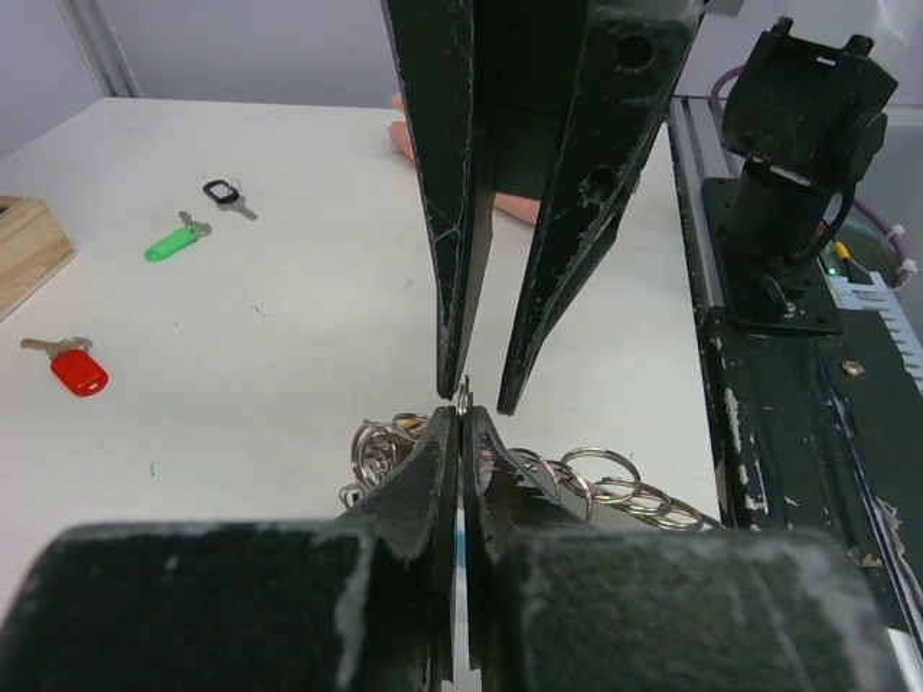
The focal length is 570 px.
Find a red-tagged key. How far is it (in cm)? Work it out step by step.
Pixel: (75, 366)
Opposite edges: (55, 372), (85, 339)
Apparent size = √((85 - 55)² + (372 - 339)²) = 45 px
Actual size ≈ 3.0 cm
Depth = focal length · actual size / apparent size = 570 · 3.0 / 45 = 38.0 cm
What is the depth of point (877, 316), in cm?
37.6
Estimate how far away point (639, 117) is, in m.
0.12
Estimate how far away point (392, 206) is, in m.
0.50
